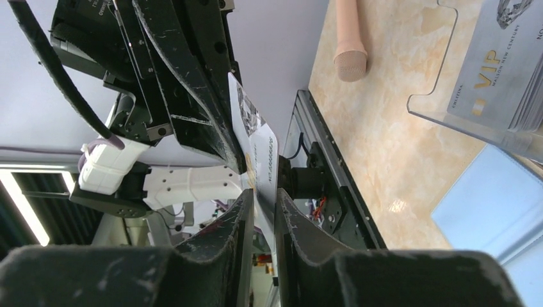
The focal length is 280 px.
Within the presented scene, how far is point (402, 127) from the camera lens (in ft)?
1.09

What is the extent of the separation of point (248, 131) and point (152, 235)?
0.74m

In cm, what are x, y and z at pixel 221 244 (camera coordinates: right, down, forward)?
(-1.4, 2.4, 7.6)

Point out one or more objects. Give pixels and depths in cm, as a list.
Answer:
- pinkish cylinder (349, 45): 39.8 cm

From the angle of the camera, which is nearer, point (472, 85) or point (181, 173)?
point (472, 85)

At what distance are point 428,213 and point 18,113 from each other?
94.0 cm

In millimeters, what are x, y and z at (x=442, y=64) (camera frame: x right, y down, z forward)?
(170, -90, 272)

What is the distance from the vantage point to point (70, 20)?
21.5cm

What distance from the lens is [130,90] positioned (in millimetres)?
277

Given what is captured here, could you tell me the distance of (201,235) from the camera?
0.280 ft

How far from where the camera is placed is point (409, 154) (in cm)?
31.6

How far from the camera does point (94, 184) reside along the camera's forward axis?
1.407 ft

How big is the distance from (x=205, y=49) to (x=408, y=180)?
264 mm

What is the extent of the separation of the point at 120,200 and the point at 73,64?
276 millimetres

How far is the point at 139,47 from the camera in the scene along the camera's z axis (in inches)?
7.04

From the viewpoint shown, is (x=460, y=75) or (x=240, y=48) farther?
(x=240, y=48)

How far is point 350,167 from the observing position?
45.9 centimetres

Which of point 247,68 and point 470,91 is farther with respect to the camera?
point 247,68
